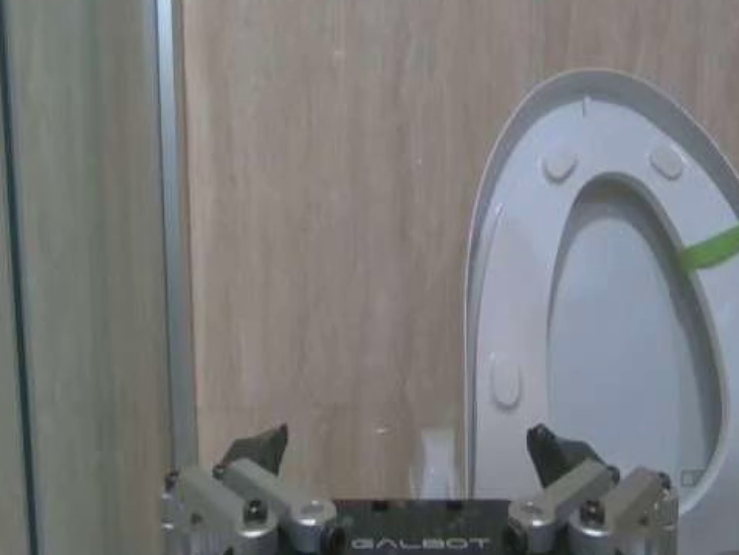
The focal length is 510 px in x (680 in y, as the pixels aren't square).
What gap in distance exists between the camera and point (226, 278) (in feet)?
2.952

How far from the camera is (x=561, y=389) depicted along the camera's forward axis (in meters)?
0.616

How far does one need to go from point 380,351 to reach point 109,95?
55.6 cm

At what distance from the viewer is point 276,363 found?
2.968 feet

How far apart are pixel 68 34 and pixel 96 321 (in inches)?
14.39

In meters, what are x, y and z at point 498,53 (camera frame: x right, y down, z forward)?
(0.226, -0.296, 0.882)

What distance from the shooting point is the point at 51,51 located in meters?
0.863

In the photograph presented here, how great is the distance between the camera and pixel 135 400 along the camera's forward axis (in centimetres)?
86.3

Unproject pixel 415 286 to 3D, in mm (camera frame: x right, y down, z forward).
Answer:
(82, 11, 900)

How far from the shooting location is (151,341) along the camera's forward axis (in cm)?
86.2

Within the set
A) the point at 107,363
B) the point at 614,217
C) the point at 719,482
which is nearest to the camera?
the point at 719,482

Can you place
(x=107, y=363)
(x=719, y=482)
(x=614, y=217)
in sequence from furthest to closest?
1. (x=107, y=363)
2. (x=614, y=217)
3. (x=719, y=482)

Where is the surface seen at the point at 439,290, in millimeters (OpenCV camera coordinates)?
(124, 18, 901)

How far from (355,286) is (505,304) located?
14.70 inches

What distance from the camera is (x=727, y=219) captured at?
1.908ft

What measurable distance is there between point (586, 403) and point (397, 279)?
377mm

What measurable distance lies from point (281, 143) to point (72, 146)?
13.20 inches

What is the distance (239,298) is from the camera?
90.1 cm

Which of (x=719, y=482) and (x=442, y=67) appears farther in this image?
(x=442, y=67)

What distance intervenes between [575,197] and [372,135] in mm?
394

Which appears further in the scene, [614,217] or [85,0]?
[85,0]

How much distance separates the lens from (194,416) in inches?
35.82
